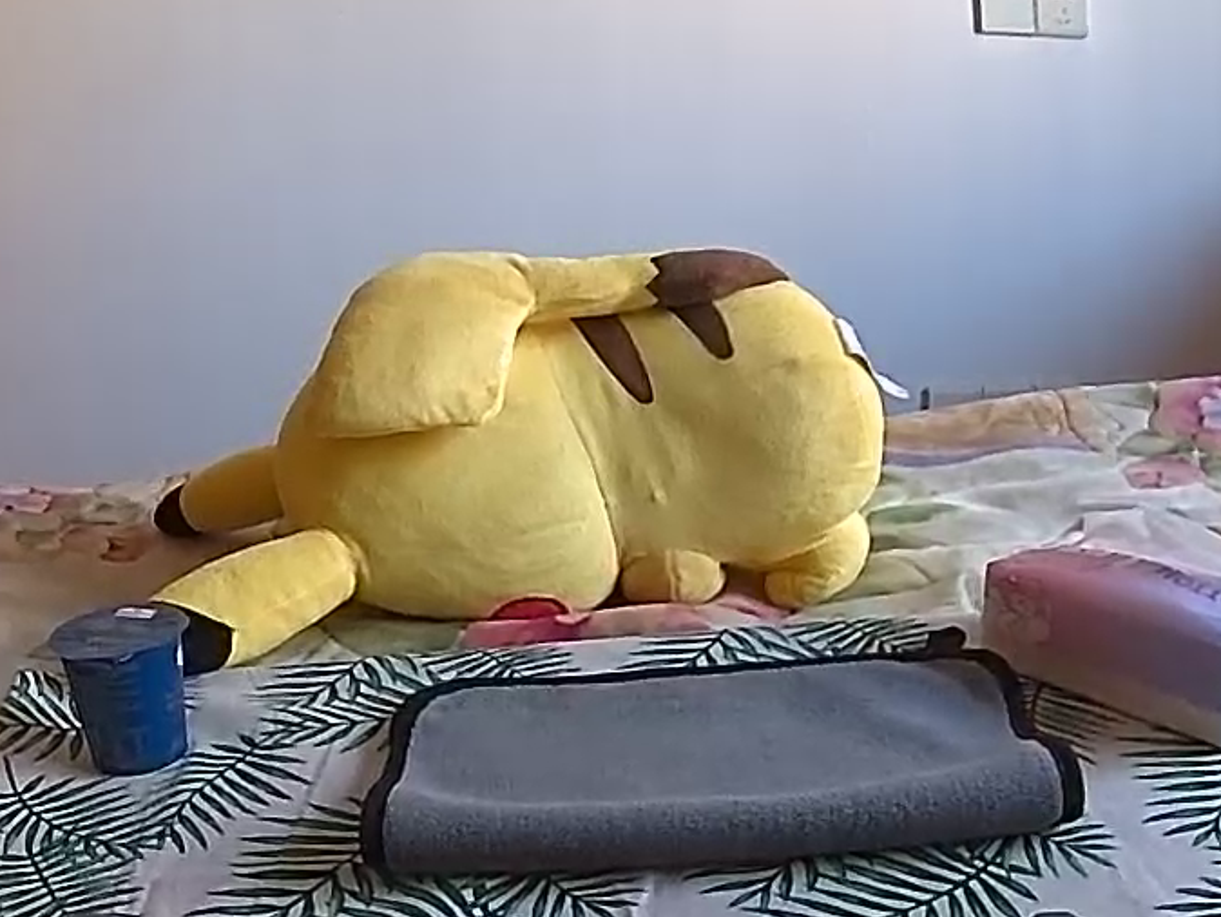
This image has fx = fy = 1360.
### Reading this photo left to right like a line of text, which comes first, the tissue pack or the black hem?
the black hem

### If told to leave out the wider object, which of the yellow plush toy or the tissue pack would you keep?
the tissue pack

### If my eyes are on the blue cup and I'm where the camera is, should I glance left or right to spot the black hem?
right

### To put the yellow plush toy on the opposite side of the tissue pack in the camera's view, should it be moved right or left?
right

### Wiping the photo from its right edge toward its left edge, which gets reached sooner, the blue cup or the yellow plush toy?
the yellow plush toy

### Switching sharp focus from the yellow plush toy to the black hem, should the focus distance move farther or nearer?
nearer

